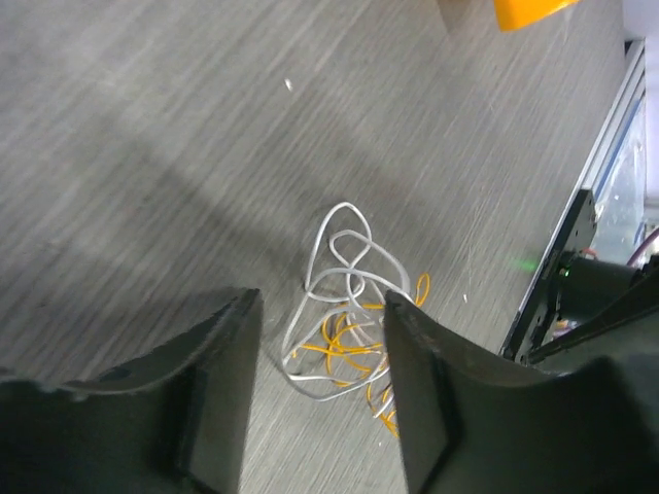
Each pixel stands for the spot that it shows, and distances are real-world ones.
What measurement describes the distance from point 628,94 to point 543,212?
0.244 meters

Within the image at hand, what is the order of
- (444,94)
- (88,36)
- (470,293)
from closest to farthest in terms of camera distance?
(88,36), (444,94), (470,293)

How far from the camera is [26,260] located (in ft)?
0.339

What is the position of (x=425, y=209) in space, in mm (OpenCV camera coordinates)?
(53, -22, 224)

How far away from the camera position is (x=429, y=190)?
0.224m

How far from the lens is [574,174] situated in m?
0.387

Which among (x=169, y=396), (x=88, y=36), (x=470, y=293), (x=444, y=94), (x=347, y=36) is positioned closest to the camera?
(x=169, y=396)

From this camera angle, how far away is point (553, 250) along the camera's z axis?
0.380 meters

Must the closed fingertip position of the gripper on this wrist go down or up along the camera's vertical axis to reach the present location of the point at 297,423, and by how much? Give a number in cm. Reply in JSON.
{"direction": "down", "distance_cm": 6.2}

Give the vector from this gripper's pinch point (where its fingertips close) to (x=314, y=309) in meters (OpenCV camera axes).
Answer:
(-0.004, 0.008, 0.030)

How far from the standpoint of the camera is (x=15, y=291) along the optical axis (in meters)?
0.103

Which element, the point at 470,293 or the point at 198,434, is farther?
the point at 470,293

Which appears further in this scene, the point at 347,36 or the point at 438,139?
the point at 438,139

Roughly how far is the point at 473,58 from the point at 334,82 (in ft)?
0.366

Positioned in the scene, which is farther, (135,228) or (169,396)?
(135,228)

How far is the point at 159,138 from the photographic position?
12.0 centimetres

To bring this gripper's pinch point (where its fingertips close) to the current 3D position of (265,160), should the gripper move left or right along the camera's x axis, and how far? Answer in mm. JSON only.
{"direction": "left", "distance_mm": 20}

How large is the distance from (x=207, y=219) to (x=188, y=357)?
63 mm

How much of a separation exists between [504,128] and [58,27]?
0.253 meters

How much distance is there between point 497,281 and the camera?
310mm

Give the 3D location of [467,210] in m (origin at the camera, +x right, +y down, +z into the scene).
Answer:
(0.088, -0.025, 0.257)

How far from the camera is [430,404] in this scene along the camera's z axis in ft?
0.267

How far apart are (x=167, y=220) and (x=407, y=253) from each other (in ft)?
0.434

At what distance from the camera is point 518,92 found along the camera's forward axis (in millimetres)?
274

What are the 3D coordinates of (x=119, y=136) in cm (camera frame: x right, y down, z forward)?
(-5.9, -3.2, 11.3)

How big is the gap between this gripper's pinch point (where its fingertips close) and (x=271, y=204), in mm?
40

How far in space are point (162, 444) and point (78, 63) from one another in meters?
0.097
